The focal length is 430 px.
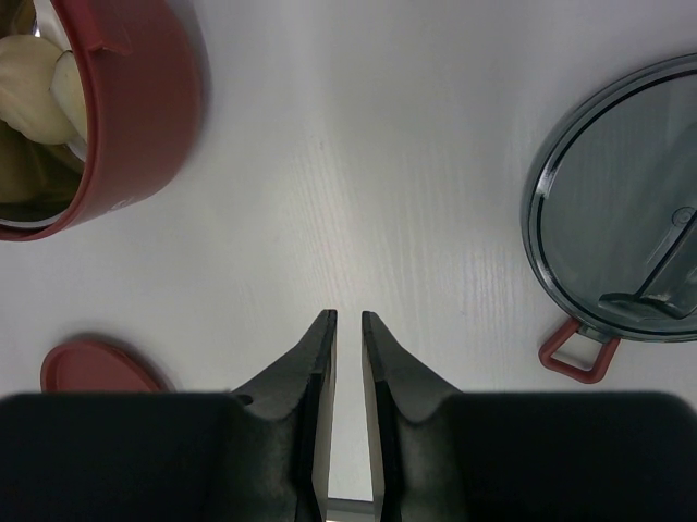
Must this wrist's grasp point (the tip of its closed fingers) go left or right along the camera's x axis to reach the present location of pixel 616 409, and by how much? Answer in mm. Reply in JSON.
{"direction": "right", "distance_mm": 22}

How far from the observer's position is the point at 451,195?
24.1 cm

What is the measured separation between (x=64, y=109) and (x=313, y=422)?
0.779ft

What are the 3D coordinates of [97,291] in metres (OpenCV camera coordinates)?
(-0.203, 0.021, 0.335)

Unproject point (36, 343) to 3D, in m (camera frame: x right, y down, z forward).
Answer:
(-0.283, 0.069, 0.377)

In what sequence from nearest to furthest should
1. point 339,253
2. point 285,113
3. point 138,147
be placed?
point 138,147 → point 285,113 → point 339,253

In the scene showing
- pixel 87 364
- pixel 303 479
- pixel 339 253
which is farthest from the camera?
pixel 87 364

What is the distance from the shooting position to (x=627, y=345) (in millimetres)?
246

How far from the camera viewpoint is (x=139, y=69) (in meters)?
0.190

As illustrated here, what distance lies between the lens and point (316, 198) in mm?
261

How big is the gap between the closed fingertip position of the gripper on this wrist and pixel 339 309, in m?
0.138

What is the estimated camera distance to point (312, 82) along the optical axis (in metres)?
0.236

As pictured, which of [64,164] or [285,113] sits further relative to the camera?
[64,164]

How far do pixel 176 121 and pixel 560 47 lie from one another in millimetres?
196

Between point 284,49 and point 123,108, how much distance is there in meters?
0.094

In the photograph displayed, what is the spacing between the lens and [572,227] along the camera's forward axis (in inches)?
8.69

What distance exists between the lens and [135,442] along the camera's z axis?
3.1 centimetres

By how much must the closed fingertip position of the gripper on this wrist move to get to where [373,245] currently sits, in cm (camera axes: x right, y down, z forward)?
(1.4, -3.2, 11.4)

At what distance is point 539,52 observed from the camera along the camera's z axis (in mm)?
205

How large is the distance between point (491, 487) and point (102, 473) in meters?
0.028

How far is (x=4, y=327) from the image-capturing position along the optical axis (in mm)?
380

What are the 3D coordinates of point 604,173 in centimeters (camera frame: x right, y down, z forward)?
(12.5, -4.6, 21.0)

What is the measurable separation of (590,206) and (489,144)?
0.060 m

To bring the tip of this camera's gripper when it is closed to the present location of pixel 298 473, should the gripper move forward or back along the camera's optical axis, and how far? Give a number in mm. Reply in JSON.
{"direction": "back", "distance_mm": 91}

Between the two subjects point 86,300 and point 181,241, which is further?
point 86,300

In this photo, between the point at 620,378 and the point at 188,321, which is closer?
the point at 620,378

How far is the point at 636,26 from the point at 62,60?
271 millimetres
